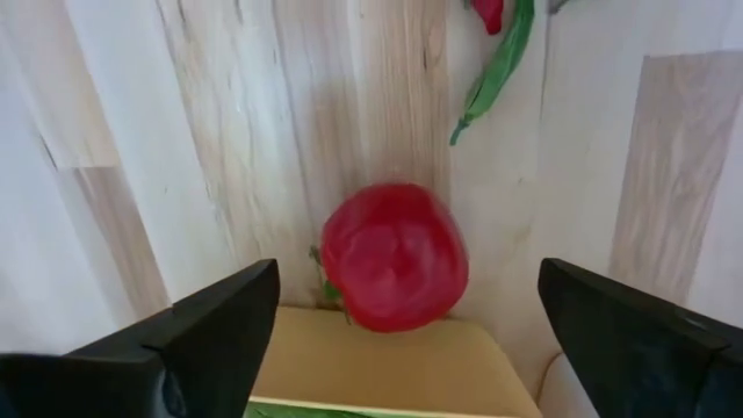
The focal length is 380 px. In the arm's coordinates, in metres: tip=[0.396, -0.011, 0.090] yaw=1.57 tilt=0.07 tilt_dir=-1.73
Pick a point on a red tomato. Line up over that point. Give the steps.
Red tomato: pixel (392, 254)
Going straight down, the gripper lands at: (408, 222)
Gap right in the picture ≈ -0.006 m
Gap up in the picture ≈ -0.012 m
Picture right, in the arm's axes = (cos(yaw), sin(yaw)) = (cos(1.57), sin(1.57)) = (0.001, 1.000)
Picture up, in the arm's axes = (-sin(yaw), cos(yaw)) = (-1.000, 0.001)
Move = gap right · picture right + gap up · picture up = -0.006 · (0.001, 1.000) + (-0.012) · (-1.000, 0.001) = (0.012, -0.006) m
New position = tip + move = (0.396, -0.011) + (0.012, -0.006) = (0.408, -0.017) m
Length of the move = √(0.012² + (-0.006)²) = 0.013 m
Lined up already (within 0.02 m)? 0.013 < 0.02, so yes
